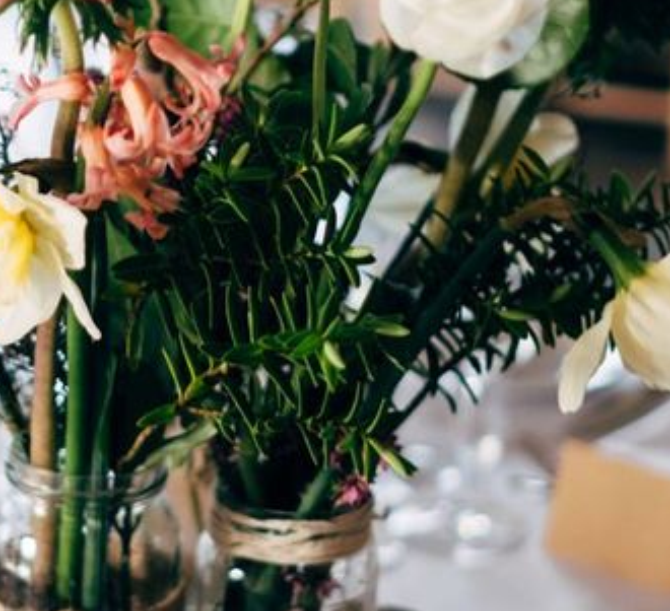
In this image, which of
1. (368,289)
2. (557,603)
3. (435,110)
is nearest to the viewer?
(368,289)

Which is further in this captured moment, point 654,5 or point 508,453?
point 508,453

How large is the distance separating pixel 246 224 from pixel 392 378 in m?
0.12

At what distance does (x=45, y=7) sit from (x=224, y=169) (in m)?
0.10

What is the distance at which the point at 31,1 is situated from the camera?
0.79m

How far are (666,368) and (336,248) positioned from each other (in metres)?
0.14

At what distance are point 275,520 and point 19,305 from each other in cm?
20

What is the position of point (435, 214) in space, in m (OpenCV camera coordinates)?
(0.05, -0.04, 0.90)

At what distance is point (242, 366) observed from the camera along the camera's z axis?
83 centimetres

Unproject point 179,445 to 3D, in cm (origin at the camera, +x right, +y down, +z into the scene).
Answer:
(-7, 6, 87)

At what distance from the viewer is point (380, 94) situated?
945 millimetres

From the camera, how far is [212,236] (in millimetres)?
807

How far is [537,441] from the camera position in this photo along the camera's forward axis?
1634mm

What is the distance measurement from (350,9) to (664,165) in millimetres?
1144

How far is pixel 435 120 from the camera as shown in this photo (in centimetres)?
542

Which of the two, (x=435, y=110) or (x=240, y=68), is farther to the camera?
(x=435, y=110)

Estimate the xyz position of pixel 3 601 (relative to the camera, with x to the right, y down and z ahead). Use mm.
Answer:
(-160, 143, 911)

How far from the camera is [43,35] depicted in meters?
0.82

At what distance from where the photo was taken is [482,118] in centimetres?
90

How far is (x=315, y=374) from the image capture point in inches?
31.7

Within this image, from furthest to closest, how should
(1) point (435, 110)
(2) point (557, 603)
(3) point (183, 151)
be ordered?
1. (1) point (435, 110)
2. (2) point (557, 603)
3. (3) point (183, 151)

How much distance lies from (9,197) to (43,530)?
209mm

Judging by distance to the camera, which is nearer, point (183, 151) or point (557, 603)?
point (183, 151)
